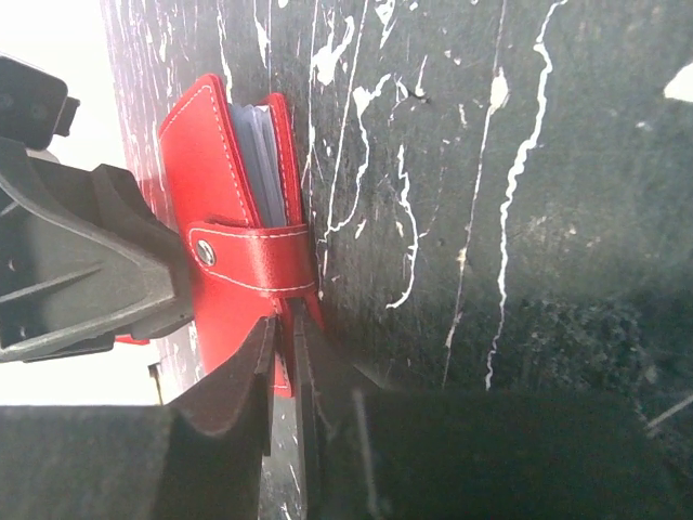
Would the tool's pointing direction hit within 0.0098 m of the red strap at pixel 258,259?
No
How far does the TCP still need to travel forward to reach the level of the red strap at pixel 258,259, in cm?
Approximately 1.2 cm
